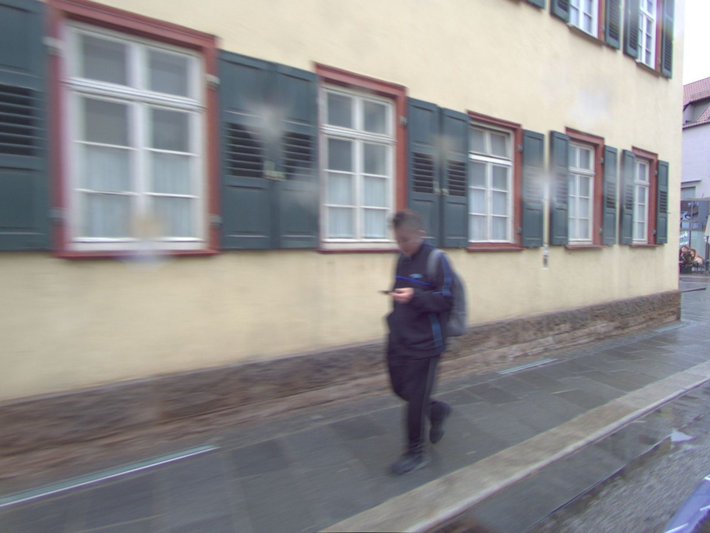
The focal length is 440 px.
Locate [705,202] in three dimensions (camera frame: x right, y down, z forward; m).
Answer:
(26.75, -4.67, 32.91)

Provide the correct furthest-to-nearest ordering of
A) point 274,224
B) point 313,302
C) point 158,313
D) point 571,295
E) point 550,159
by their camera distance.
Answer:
point 571,295, point 550,159, point 313,302, point 274,224, point 158,313

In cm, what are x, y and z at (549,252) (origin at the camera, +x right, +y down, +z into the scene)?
(273, -19, 612)

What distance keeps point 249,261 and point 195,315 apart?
1.92ft

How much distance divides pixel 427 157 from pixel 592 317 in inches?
157

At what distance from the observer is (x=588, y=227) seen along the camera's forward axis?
22.9ft

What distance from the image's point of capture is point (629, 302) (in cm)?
739

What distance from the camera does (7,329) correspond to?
2.75 m

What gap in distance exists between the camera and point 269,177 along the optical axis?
366cm

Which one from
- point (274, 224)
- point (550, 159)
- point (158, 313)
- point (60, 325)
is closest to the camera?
point (60, 325)

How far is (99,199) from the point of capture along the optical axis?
10.4ft

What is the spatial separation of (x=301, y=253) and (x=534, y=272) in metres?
3.53

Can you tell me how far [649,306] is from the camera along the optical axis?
786 cm

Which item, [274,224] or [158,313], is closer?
[158,313]

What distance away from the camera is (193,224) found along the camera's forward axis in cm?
349

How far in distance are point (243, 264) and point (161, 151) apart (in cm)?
102

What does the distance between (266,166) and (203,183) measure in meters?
0.50

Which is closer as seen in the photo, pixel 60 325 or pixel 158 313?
pixel 60 325

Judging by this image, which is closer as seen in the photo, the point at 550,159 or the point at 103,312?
the point at 103,312

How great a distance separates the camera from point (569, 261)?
21.0 ft

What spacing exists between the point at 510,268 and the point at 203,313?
12.7 feet

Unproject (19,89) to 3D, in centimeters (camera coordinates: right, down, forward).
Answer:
(-202, -103, 270)

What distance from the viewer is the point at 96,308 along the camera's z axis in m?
3.00
